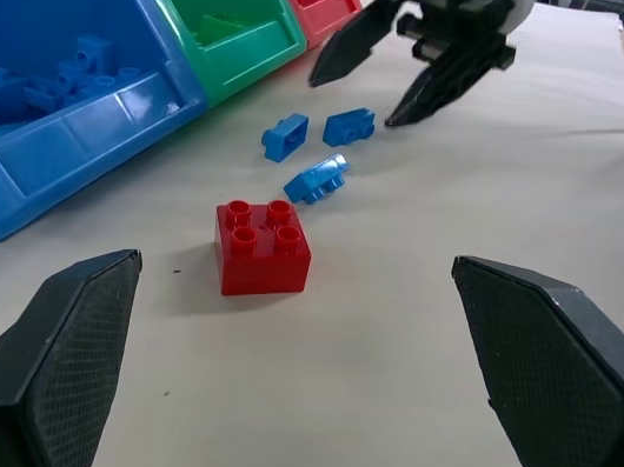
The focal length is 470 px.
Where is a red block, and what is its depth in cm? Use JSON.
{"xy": [261, 246], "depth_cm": 16.8}
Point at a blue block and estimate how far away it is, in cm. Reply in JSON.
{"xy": [280, 140], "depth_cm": 24.2}
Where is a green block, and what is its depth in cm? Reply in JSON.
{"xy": [257, 26], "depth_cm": 28.0}
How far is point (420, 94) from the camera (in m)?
0.26
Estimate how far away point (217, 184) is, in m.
0.23
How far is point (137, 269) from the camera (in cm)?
10.1
